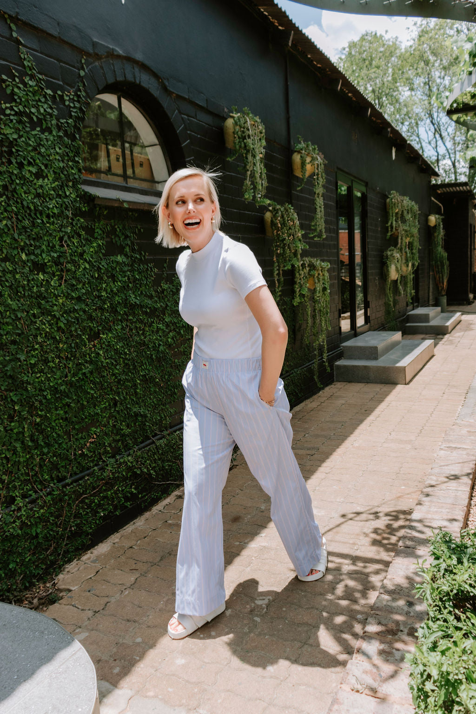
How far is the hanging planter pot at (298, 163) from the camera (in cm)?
650.4
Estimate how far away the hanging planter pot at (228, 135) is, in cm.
484.8
